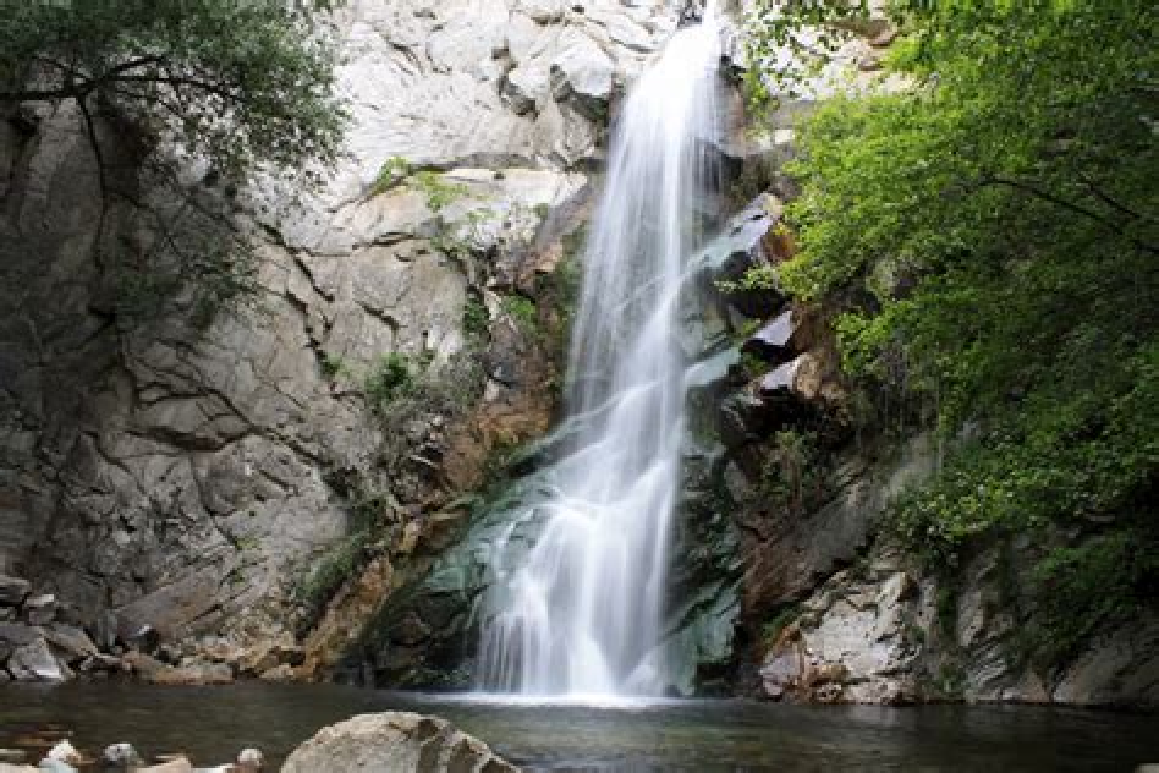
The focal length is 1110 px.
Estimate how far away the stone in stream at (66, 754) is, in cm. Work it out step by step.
Endpoints: (46, 755), (85, 761)
Physical size ≈ 29.8 cm
Size in pixels = √((85 - 46)² + (761 - 755)²) = 39 px
Distance from the camera = focal length · physical size / size in pixels = 1110 · 29.8 / 39 = 848.2 cm
